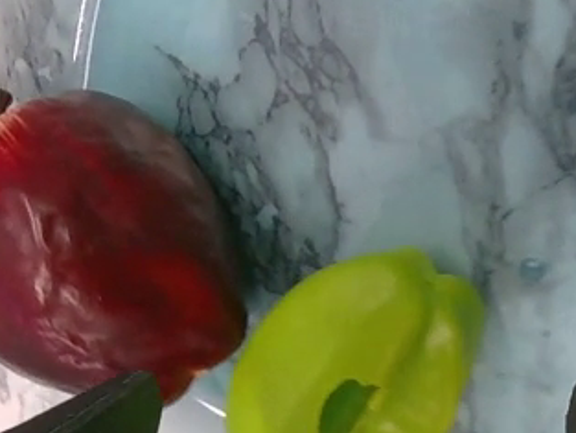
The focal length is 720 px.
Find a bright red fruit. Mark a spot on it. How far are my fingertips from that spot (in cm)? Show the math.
Where the fingertips would meet: pixel (355, 404), depth ≈ 14.9 cm
Bright red fruit: pixel (80, 249), depth ≈ 16.5 cm
Forward = object depth − fingertip depth = 16.5 − 14.9 = 1.6 cm
Right of the fingertips ≈ -6.4 cm
Down from the fingertips ≈ -3.3 cm
Distance = √(forward² + right² + down²) = √(1.6² + (-6.4)² + (-3.3)²) = 7.4 cm
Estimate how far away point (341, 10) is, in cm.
19.0
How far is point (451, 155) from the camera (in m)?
0.20
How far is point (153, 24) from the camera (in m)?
0.21
